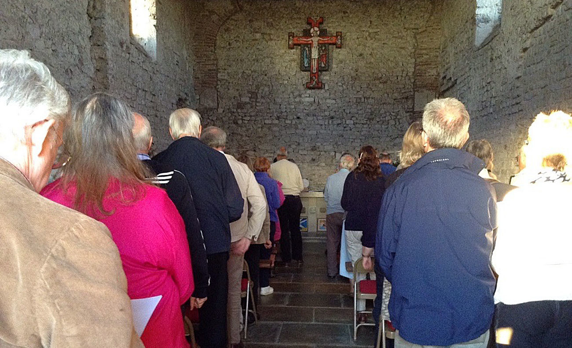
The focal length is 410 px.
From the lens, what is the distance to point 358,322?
3465mm

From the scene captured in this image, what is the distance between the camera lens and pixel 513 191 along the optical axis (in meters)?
1.65

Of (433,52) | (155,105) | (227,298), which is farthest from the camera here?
(433,52)

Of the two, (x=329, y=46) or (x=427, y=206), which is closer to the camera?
(x=427, y=206)

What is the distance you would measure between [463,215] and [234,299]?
72.6 inches

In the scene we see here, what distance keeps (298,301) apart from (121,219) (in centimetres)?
305

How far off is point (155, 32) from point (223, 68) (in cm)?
308

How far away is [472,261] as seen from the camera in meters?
1.59

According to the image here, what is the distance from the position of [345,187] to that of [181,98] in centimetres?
640

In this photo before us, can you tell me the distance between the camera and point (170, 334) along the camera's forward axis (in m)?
1.36

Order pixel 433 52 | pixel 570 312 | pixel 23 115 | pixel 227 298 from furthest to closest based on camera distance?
pixel 433 52
pixel 227 298
pixel 570 312
pixel 23 115

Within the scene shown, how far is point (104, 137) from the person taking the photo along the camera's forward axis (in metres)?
1.33

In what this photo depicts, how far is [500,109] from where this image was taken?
593 centimetres

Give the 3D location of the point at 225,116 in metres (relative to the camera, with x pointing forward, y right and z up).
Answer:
(10.59, -1.57, 1.47)

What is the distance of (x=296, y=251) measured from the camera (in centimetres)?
549

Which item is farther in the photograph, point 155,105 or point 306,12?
point 306,12

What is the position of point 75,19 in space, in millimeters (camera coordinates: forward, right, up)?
(4848, -2474, 1818)

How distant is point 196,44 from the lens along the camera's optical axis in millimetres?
10305

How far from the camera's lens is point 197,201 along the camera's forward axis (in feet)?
7.59

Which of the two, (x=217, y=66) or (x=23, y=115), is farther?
(x=217, y=66)

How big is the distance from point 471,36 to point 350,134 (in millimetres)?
3800

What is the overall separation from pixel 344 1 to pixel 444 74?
3.04 metres

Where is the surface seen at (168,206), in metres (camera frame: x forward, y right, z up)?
(1.35, -0.38, -0.11)
